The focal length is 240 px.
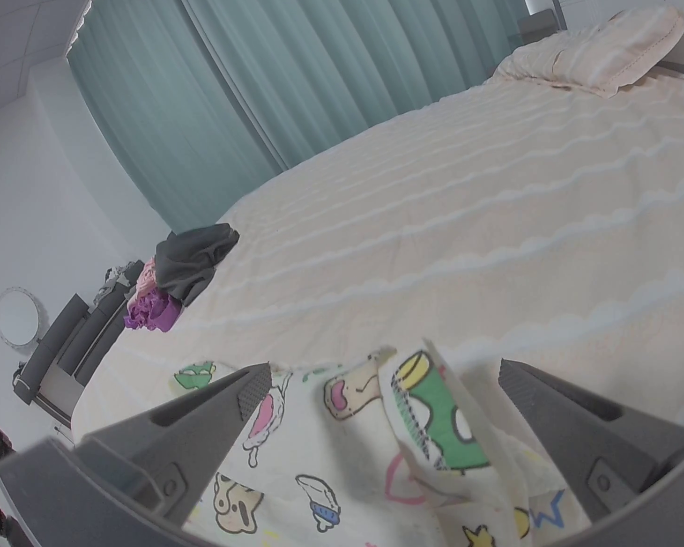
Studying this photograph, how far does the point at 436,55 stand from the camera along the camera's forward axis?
2.955 ft

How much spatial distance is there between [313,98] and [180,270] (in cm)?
123.2

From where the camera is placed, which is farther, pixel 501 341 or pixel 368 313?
pixel 368 313

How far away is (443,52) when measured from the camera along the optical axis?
0.877 m

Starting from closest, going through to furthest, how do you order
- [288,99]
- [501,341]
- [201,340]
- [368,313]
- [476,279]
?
1. [501,341]
2. [476,279]
3. [368,313]
4. [201,340]
5. [288,99]

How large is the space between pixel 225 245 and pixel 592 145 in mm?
758

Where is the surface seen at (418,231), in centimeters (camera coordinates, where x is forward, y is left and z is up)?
(24.8, -8.1, 4.5)

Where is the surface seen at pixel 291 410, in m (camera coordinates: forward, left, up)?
(0.119, 0.028, -0.071)

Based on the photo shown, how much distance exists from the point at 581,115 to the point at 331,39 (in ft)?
4.345

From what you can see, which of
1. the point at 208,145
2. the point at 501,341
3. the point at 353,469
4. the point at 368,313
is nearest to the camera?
the point at 353,469

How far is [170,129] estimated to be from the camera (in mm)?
1506

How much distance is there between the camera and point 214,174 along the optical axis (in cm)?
171.0

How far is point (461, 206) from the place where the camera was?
236mm

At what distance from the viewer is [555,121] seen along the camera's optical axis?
0.244m

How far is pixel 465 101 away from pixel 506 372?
850 millimetres

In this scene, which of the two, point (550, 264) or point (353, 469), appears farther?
point (550, 264)

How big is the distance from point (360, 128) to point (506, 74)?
859 mm

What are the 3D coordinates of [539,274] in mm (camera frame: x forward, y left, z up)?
(135, -135, -4)

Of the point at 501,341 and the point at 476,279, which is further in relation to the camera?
the point at 476,279

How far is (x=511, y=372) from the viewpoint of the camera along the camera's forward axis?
0.075 metres

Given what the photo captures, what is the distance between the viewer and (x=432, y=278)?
19.1cm

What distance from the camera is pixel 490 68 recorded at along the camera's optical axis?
35.54 inches

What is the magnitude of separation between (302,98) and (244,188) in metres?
0.817
